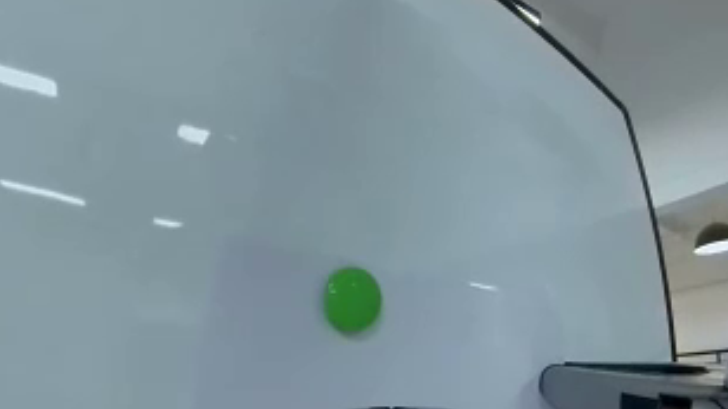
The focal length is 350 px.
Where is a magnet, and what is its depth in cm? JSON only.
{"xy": [351, 299], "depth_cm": 16.5}
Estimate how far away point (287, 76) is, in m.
0.178
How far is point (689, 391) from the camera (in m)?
0.128
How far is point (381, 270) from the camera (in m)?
0.182
